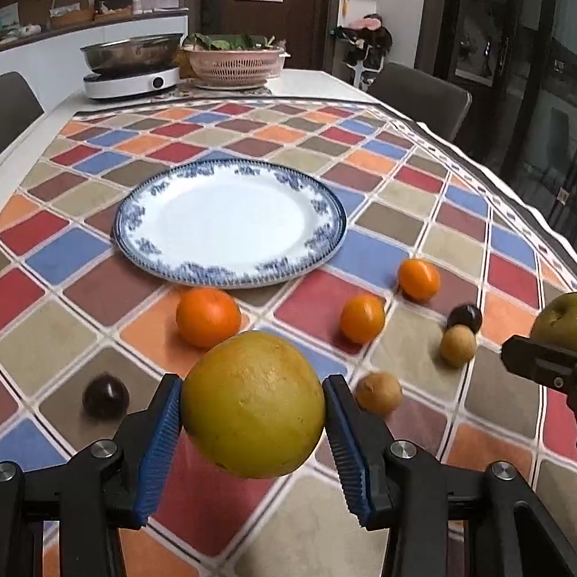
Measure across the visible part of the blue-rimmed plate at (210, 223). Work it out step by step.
Real size ≈ 21.4 cm
Opposite edges: (114, 223), (345, 223)
Size in the image = 345 - 114 = 231 px
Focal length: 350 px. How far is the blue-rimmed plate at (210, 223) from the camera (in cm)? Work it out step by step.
Distance = focal length · real size / size in the image = 350 · 21.4 / 231 = 32.4 cm
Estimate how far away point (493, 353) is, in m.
0.228
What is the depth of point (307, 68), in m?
2.148
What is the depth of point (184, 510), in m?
0.153
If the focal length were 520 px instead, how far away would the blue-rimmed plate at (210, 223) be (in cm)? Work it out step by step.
Distance = focal length · real size / size in the image = 520 · 21.4 / 231 = 48.2 cm
